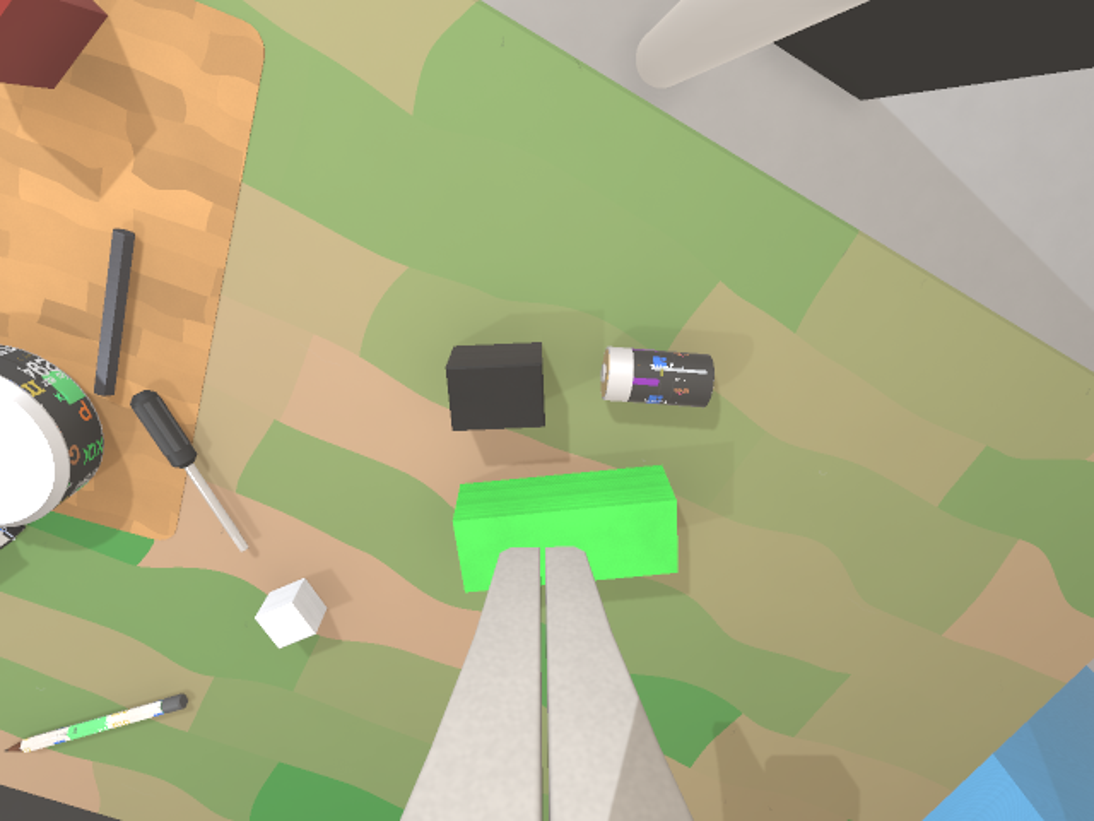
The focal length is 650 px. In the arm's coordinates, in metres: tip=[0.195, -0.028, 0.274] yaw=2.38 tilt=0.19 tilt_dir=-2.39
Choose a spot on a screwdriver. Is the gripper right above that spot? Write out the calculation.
Screwdriver: at (178, 452)
Where the gripper would land: (533, 268)
Error right in the picture ≈ -0.179 m
Error up in the picture ≈ -0.086 m
Picture right, in the arm's axes = (cos(yaw), sin(yaw)) = (cos(2.38), sin(2.38)) = (-0.724, 0.690)
Picture up, in the arm's axes = (-sin(yaw), cos(yaw)) = (-0.690, -0.724)
Move = error right * picture right + error up * picture up = -0.179 * (-0.724, 0.690) + (-0.086) * (-0.690, -0.724) = (0.189, -0.061) m
Goal = tip + move = (0.195, -0.028) + (0.189, -0.061) = (0.384, -0.089) m
Length of the move = sqrt(0.189^2 + (-0.061)^2) = 0.199 m
Lined up (within 0.02 m)? 0.199 >= 0.02, so no
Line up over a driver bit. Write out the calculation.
Driver bit: at (113, 312)
Where the gripper would land: (533, 268)
Error right in the picture ≈ -0.195 m
Error up in the picture ≈ -0.016 m
Picture right, in the arm's axes = (cos(yaw), sin(yaw)) = (cos(2.38), sin(2.38)) = (-0.724, 0.690)
Picture up, in the arm's axes = (-sin(yaw), cos(yaw)) = (-0.690, -0.724)
Move = error right * picture right + error up * picture up = -0.195 * (-0.724, 0.690) + (-0.016) * (-0.690, -0.724) = (0.152, -0.123) m
Goal = tip + move = (0.195, -0.028) + (0.152, -0.123) = (0.347, -0.151) m
Length of the move = sqrt(0.152^2 + (-0.123)^2) = 0.196 m
Lined up already (within 0.02 m)? 0.196 >= 0.02, so no
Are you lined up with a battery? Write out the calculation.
Battery: at (657, 377)
Where the gripper would land: (533, 268)
Error right in the picture ≈ 0.057 m
Error up in the picture ≈ -0.045 m
Picture right, in the arm's axes = (cos(yaw), sin(yaw)) = (cos(2.38), sin(2.38)) = (-0.724, 0.690)
Picture up, in the arm's axes = (-sin(yaw), cos(yaw)) = (-0.690, -0.724)
Move = error right * picture right + error up * picture up = 0.057 * (-0.724, 0.690) + (-0.045) * (-0.690, -0.724) = (-0.010, 0.072) m
Goal = tip + move = (0.195, -0.028) + (-0.010, 0.072) = (0.185, 0.044) m
Length of the move = sqrt((-0.010)^2 + 0.072^2) = 0.073 m
Lined up (within 0.02 m)? 0.073 >= 0.02, so no
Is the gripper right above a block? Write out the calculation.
Block: at (496, 387)
Where the gripper would land: (533, 268)
Error right in the picture ≈ -0.017 m
Error up in the picture ≈ -0.046 m
Picture right, in the arm's axes = (cos(yaw), sin(yaw)) = (cos(2.38), sin(2.38)) = (-0.724, 0.690)
Picture up, in the arm's axes = (-sin(yaw), cos(yaw)) = (-0.690, -0.724)
Move = error right * picture right + error up * picture up = -0.017 * (-0.724, 0.690) + (-0.046) * (-0.690, -0.724) = (0.044, 0.022) m
Goal = tip + move = (0.195, -0.028) + (0.044, 0.022) = (0.239, -0.006) m
Length of the move = sqrt(0.044^2 + 0.022^2) = 0.049 m
Lined up (within 0.02 m)? 0.049 >= 0.02, so no
